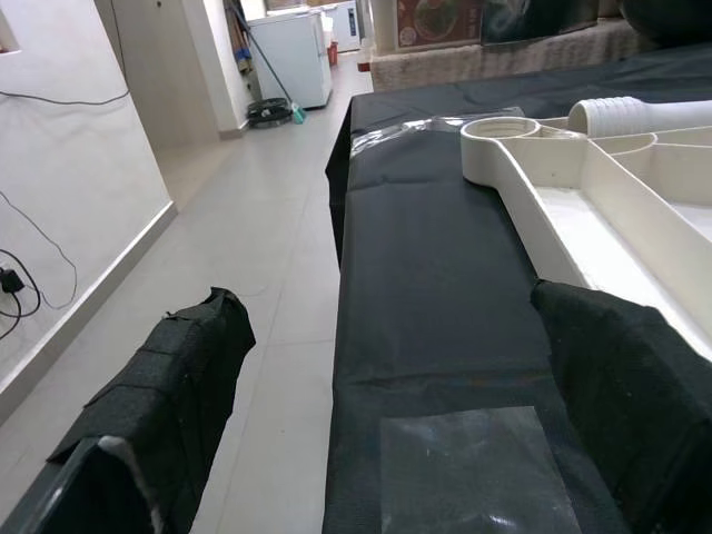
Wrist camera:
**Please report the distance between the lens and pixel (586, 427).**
3.3 in

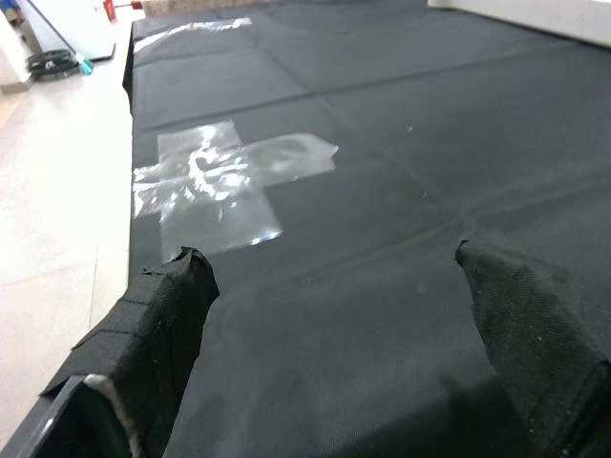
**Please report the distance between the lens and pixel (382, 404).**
5.1 in

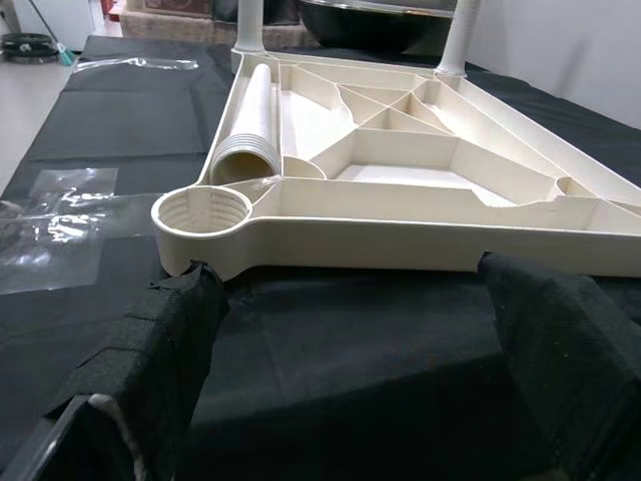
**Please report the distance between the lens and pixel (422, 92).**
21.8 in

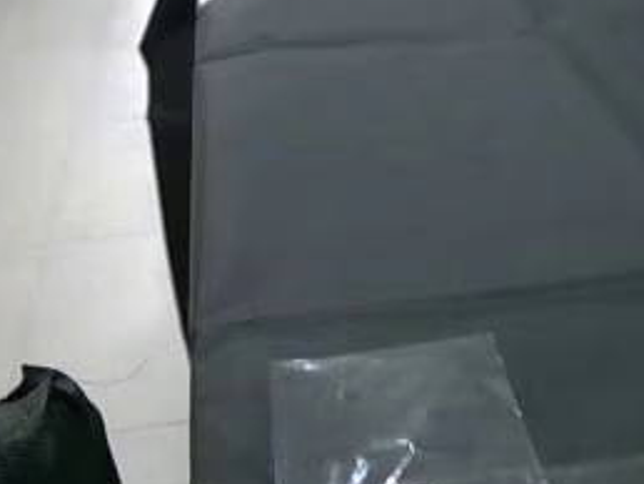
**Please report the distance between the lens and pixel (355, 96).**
15.9 in

